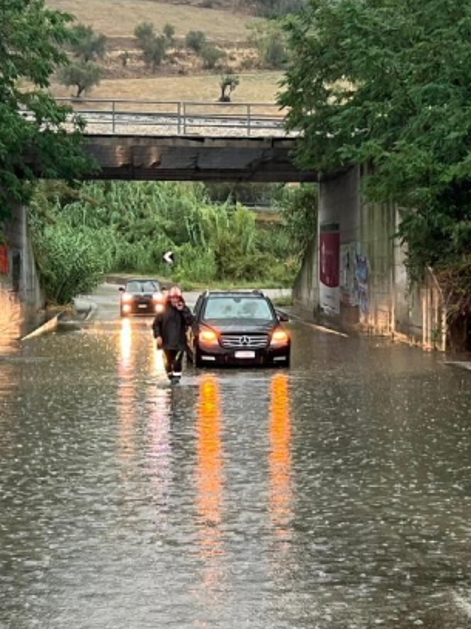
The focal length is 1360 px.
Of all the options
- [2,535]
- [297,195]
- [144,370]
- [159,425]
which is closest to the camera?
[2,535]

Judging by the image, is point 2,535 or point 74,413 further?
point 74,413

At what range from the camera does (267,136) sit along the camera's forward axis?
44971 mm

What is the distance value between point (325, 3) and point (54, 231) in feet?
99.8

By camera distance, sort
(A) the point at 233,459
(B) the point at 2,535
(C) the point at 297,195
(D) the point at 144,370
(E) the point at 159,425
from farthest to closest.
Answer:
1. (C) the point at 297,195
2. (D) the point at 144,370
3. (E) the point at 159,425
4. (A) the point at 233,459
5. (B) the point at 2,535

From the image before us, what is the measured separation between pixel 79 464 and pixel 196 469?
1.19m

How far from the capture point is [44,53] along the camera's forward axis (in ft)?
118

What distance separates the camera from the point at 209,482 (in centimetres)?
1182

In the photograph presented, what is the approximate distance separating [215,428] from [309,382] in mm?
6966

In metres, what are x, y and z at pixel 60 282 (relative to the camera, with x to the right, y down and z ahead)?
(-7.90, -1.47, 61.58)

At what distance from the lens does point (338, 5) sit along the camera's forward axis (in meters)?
34.3

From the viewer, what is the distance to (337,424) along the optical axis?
1648 cm

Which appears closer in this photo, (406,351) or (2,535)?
(2,535)

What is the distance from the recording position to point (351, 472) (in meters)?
12.4

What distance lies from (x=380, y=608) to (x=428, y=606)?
0.26 metres

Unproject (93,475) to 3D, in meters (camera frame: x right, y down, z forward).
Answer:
(-1.29, 1.45, 12.30)

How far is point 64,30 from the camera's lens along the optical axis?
37286mm

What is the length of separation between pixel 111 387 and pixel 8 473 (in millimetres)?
9590

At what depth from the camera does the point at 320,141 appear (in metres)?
40.3

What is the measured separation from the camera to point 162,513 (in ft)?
33.9

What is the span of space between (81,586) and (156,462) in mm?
5213

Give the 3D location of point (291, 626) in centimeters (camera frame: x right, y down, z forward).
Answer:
(28, 159, 693)
